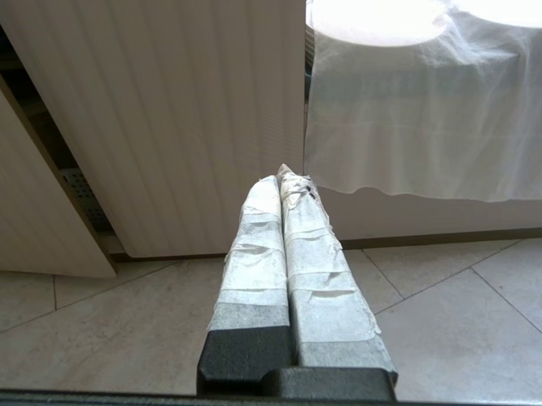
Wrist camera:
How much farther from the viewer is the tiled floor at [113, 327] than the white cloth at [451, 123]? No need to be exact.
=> about 0.15 metres
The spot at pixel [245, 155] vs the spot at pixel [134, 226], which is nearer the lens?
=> the spot at pixel [245, 155]
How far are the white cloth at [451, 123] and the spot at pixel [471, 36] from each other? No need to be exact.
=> about 0.14 metres
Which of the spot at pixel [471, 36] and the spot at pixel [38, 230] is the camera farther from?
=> the spot at pixel [38, 230]
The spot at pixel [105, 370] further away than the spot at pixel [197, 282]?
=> no
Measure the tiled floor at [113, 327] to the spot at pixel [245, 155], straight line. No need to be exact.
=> about 0.49 metres
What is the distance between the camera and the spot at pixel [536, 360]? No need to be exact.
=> about 0.70 metres
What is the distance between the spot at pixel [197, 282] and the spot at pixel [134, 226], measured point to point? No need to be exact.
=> about 0.20 metres
